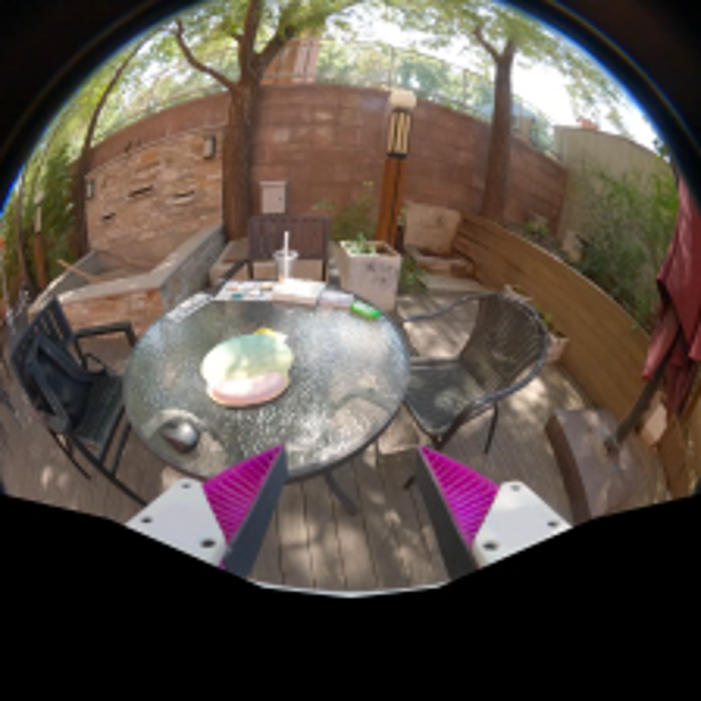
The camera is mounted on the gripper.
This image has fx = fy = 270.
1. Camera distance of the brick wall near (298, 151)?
281.5cm
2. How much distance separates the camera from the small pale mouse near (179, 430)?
41.9cm
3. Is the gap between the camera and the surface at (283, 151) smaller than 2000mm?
no
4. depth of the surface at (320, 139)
274.4cm
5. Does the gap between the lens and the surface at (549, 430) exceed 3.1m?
no
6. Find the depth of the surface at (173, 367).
58.2cm
